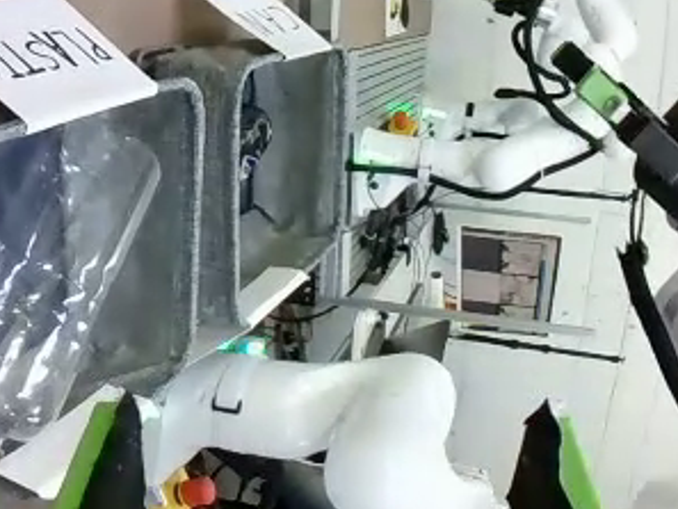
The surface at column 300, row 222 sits 36 in from the camera.
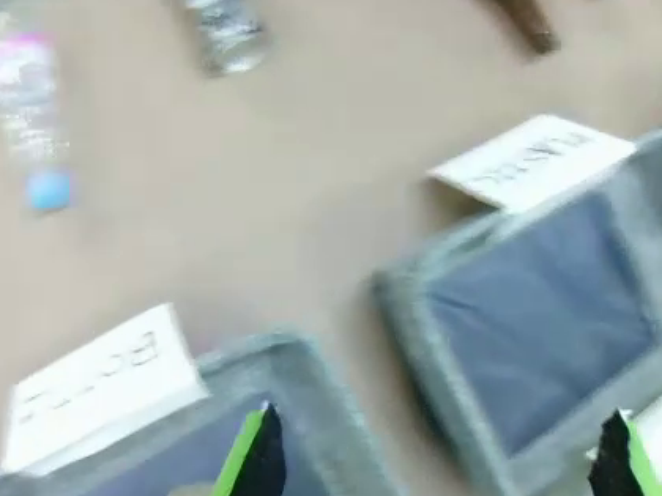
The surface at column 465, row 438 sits 14 in from the camera.
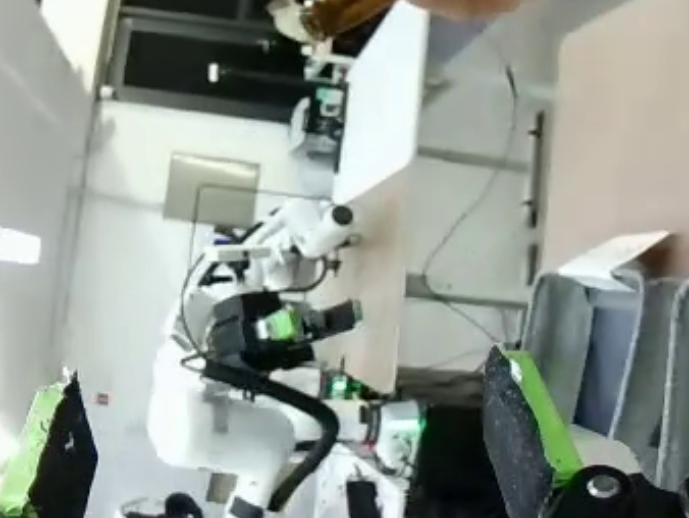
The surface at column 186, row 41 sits 217 in from the camera.
